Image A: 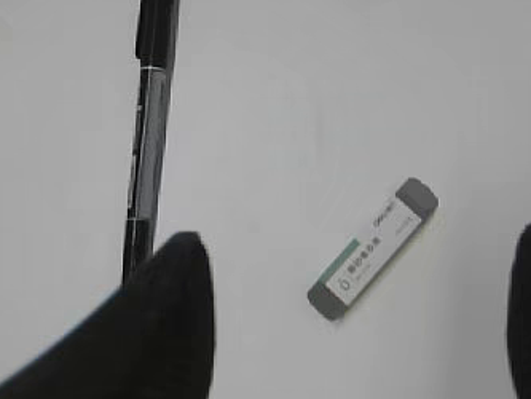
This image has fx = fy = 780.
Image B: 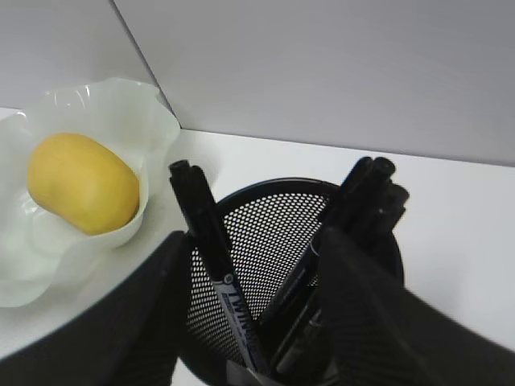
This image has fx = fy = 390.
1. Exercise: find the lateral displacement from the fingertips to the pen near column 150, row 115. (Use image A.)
Close to 8.4 centimeters left.
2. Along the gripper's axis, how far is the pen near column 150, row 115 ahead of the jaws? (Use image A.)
19.5 centimeters ahead.
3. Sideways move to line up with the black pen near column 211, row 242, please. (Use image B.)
Maybe 1.3 centimeters left.
